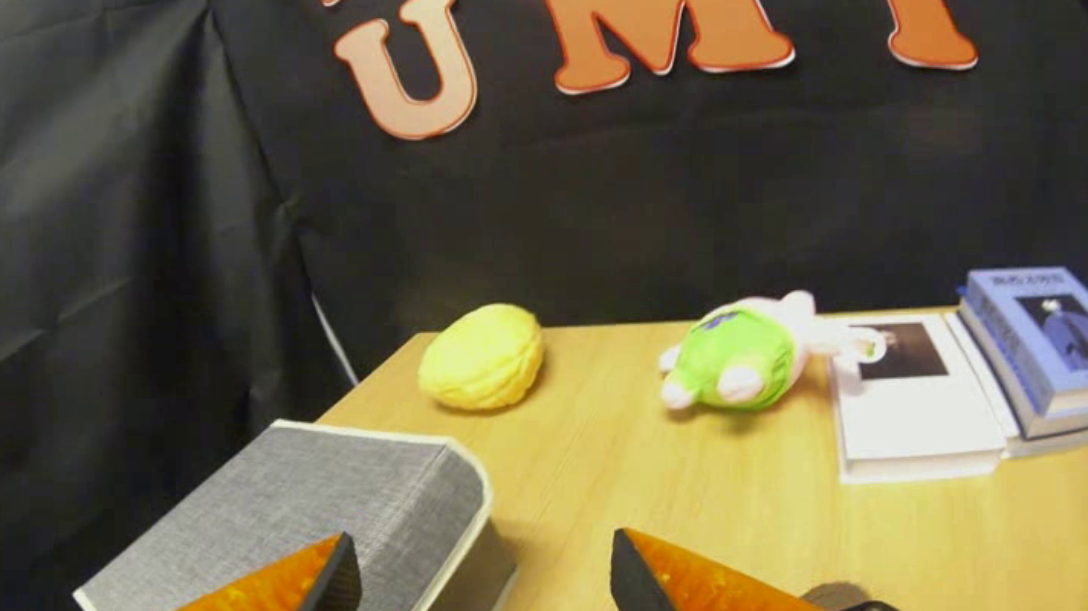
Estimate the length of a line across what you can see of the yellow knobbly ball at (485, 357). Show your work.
Physical span ≈ 14.8 cm
Opposite edges: (424, 357), (543, 357)
Span in the image = 543 - 424 = 119 px
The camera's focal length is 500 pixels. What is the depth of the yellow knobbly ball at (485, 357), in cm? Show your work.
Depth = focal length × physical span / span in the image = 500 × 14.8 / 119 = 62.2 cm
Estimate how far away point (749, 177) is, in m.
0.592
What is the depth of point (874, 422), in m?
0.334
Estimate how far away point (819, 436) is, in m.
0.390
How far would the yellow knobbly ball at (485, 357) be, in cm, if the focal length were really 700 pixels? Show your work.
Depth = focal length × physical span / span in the image = 700 × 14.8 / 119 = 87.1 cm
